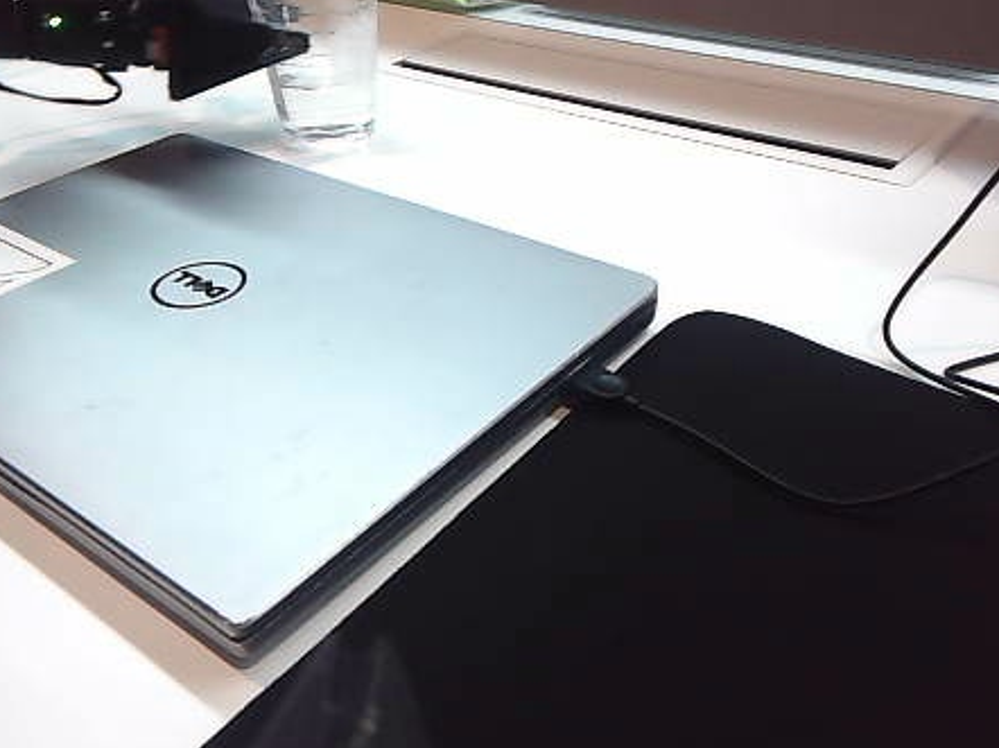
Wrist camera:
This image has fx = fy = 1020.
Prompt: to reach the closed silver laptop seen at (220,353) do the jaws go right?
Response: no

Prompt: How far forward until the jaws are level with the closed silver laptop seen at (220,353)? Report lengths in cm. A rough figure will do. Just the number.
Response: 25

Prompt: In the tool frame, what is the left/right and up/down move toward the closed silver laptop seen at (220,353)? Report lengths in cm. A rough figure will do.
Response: left: 9 / down: 15

